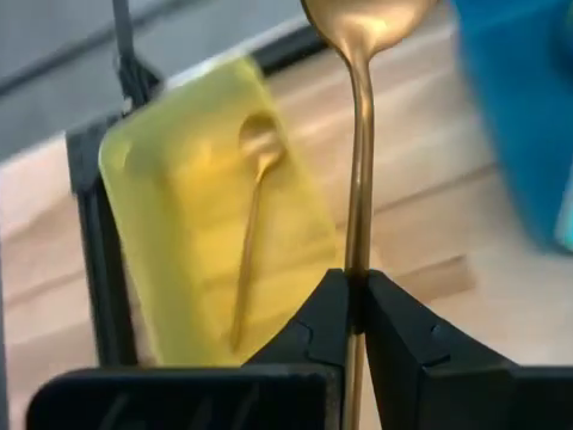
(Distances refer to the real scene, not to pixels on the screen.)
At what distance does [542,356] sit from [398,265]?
3.92 inches

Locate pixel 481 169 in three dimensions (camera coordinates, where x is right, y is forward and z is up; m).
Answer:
(0.130, 0.247, 0.031)

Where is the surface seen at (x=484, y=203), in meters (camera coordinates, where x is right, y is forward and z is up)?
(0.129, 0.242, 0.007)

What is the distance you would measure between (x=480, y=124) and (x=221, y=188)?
19.7cm

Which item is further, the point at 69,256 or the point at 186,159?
the point at 69,256

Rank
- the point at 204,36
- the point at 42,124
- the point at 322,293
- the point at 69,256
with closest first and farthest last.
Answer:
1. the point at 322,293
2. the point at 69,256
3. the point at 204,36
4. the point at 42,124

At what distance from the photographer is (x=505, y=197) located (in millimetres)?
238

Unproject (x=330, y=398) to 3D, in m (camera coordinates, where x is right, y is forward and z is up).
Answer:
(0.004, 0.035, -0.017)

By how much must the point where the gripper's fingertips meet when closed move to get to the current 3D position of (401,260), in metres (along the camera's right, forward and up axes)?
(0.058, 0.146, -0.011)

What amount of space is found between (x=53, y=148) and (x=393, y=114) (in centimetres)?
32.0

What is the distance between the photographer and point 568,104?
0.772 ft

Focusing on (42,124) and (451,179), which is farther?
(42,124)

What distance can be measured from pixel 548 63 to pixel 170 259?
0.297 meters

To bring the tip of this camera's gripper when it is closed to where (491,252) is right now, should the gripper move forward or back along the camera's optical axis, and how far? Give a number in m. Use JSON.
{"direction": "forward", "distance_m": 0.127}

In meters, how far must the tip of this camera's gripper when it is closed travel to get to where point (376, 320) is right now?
0.027

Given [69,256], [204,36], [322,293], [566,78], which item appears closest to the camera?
[322,293]

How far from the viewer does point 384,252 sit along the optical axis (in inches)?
10.19

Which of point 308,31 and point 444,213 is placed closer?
point 444,213

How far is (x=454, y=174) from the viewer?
0.253 metres

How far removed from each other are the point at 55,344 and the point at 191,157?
0.647ft

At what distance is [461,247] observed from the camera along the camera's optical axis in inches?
9.52

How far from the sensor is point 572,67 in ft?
0.779

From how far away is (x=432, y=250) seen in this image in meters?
0.248

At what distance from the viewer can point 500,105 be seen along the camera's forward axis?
0.250 m

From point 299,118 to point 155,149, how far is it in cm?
11.3

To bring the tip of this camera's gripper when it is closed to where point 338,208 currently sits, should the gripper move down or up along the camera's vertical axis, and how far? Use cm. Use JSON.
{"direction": "up", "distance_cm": 2.5}

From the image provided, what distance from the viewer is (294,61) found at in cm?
30.8
